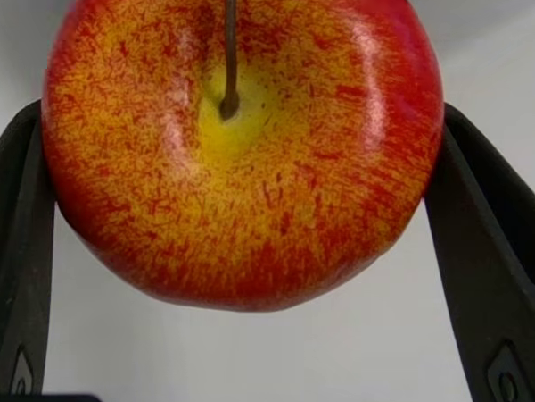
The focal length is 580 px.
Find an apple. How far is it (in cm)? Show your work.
Pixel: (235, 207)
Edges: (42, 108), (442, 108)
Size in the image = 442 - 42 = 400 px
True size: about 6.9 cm
Distance = focal length * true size / size in the image = 580 * 6.9 / 400 = 10.0 cm
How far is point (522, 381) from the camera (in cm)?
7.7
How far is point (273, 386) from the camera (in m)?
0.23
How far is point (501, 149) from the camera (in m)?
0.28
